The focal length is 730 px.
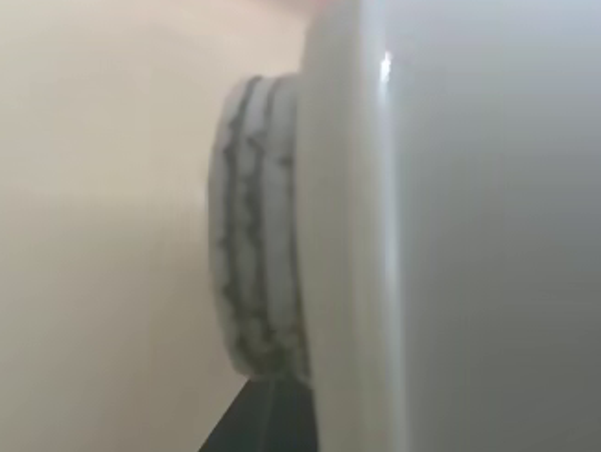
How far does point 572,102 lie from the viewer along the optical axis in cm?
4.9

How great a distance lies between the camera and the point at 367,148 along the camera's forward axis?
5.1 cm

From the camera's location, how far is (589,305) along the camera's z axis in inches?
1.90

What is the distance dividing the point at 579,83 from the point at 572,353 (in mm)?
19

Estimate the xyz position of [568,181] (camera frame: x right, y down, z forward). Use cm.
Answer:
(1.8, -0.3, 4.8)

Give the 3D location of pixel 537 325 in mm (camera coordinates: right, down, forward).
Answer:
(16, 7, 49)

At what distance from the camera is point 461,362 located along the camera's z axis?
1.99 inches

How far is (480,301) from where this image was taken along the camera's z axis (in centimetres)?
5.0

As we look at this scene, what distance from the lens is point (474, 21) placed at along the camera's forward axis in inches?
2.10

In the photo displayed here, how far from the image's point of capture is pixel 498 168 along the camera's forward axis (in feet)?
0.161

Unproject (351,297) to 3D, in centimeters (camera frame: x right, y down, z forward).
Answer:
(0.4, 0.5, 5.2)

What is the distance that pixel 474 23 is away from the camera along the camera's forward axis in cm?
5.3

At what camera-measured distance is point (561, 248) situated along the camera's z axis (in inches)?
1.90
